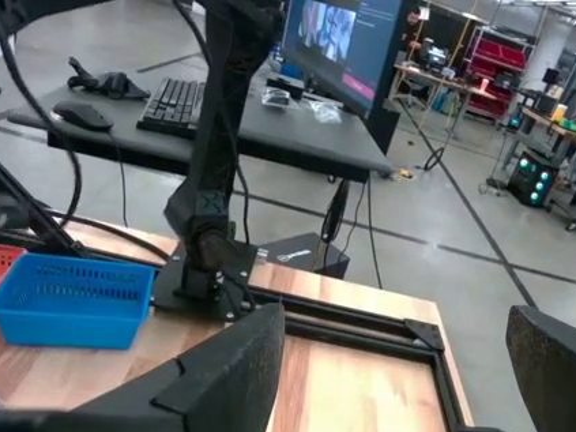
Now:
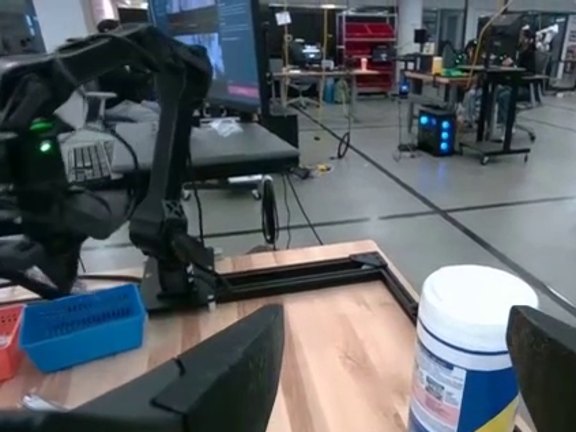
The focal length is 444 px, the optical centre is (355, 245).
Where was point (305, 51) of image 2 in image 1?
[431, 52]
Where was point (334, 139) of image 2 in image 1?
[427, 149]
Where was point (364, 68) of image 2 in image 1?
[482, 89]
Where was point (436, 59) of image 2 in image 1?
[560, 106]
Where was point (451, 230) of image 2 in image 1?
[510, 289]
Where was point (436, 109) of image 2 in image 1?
[540, 157]
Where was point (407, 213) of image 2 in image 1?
[472, 252]
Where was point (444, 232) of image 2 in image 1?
[502, 287]
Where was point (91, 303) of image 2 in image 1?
[99, 272]
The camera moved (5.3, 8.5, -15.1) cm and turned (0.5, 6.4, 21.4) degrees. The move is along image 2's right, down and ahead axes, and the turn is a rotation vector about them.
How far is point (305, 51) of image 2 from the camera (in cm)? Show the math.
In image 1: (431, 52)
Lens distortion: small
Corrected for the turn = (431, 52) rotated by (-0.5, -6.4, -21.4) degrees = (308, 52)
Shift in x = 308 - 305 = 3 px, too small to triangulate
Depth by eye ~ 529.3 cm
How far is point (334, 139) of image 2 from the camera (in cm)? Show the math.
In image 1: (427, 149)
Lens distortion: small
Corrected for the turn = (427, 149) rotated by (-0.5, -6.4, -21.4) degrees = (339, 143)
Shift in x = 339 - 334 = 5 px, too small to triangulate
Depth by eye ~ 554.7 cm
